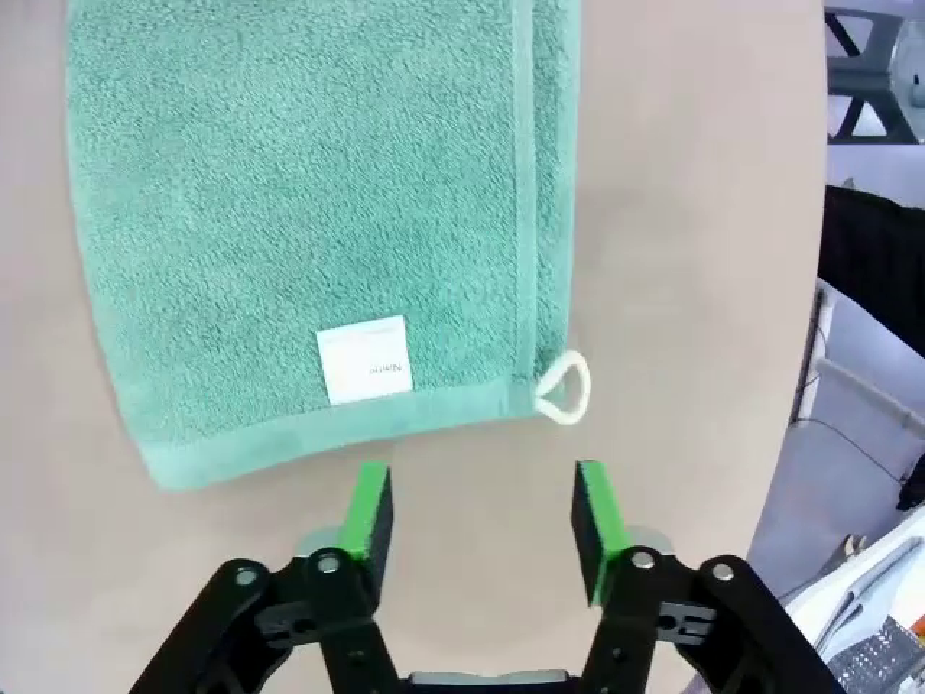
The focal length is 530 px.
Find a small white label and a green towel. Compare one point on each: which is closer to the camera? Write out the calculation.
Small white label: at (364, 354), depth ≈ 19.6 cm
Green towel: at (307, 166), depth ≈ 16.6 cm
Depths: 16.6 < 19.6
Closer to the camera: green towel
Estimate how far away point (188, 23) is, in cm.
13.5
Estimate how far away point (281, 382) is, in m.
0.193
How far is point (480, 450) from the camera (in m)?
0.230
